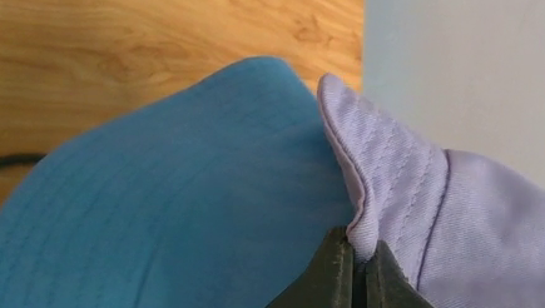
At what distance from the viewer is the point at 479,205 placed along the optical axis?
0.539 feet

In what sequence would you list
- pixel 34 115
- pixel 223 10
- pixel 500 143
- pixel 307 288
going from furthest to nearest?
pixel 500 143, pixel 223 10, pixel 34 115, pixel 307 288

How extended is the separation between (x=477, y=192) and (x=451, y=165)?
12mm

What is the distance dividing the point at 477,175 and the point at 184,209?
0.104m

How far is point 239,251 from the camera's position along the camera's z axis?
18.4 centimetres

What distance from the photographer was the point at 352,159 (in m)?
0.151

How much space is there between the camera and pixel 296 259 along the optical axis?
6.71 inches

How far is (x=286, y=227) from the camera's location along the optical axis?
179 millimetres

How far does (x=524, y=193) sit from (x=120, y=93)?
0.258m

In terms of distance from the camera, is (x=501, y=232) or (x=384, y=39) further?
(x=384, y=39)

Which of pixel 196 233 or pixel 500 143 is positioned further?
pixel 500 143

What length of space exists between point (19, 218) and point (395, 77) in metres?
0.644

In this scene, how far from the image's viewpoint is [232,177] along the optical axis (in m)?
0.201

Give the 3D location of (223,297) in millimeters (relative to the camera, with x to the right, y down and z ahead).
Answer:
(-16, 47, 180)

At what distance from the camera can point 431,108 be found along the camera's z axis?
0.745m

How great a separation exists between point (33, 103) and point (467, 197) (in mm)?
232

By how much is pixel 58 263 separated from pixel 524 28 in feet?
2.170

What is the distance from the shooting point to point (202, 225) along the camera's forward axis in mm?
195

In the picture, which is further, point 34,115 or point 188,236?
point 34,115

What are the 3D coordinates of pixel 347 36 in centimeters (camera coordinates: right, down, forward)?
(9.1, -14.1, 65.3)

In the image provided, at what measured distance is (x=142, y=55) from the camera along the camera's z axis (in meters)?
0.367

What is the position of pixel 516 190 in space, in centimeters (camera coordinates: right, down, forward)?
(8.1, 1.2, 17.0)

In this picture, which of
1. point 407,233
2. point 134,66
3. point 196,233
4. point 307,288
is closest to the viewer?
point 307,288
